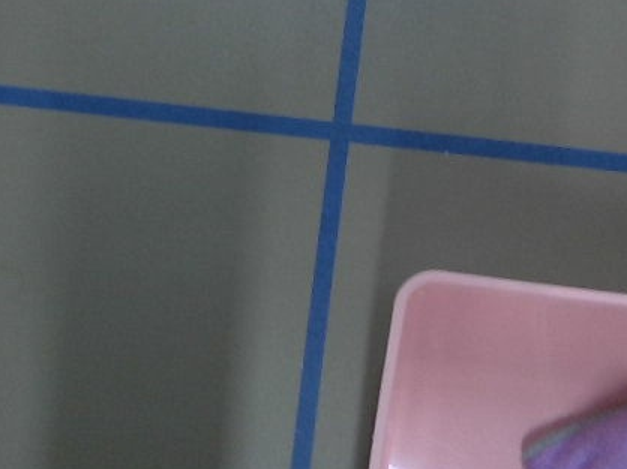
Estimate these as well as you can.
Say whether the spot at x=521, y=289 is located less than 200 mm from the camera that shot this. no
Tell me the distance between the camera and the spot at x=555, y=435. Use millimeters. 354 mm
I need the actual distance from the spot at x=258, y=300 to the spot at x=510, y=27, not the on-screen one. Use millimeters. 198 mm
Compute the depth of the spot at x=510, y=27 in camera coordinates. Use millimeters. 362 mm
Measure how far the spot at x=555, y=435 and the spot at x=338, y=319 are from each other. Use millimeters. 127 mm
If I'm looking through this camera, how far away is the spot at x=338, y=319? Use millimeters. 365 mm
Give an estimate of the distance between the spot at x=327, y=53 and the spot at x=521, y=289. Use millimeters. 172 mm
